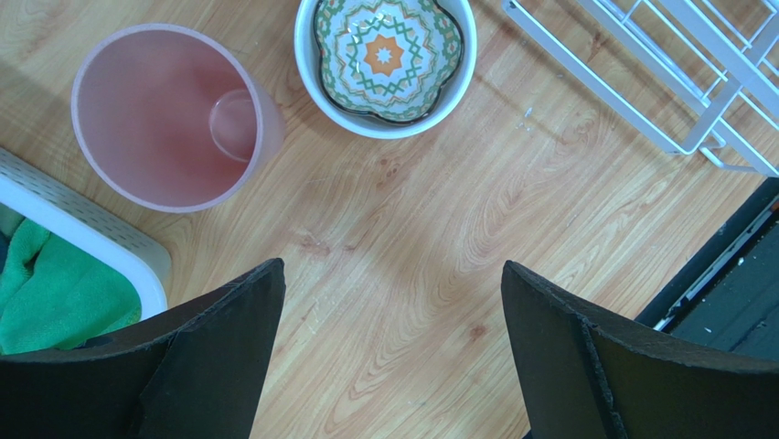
I need to move sideways to line up with the small white bowl located at (363,125), and the move is 0.022 meters to the left.
I need to move sideways to line up with the frosted pink tumbler, and the move is 0.147 meters to the left.
I need to move sideways to line up with the patterned bowl located at (388,40), and the move is 0.006 meters to the left.
The fingertips would come level with the small white bowl located at (363,125) after a forward move of 0.137 meters.
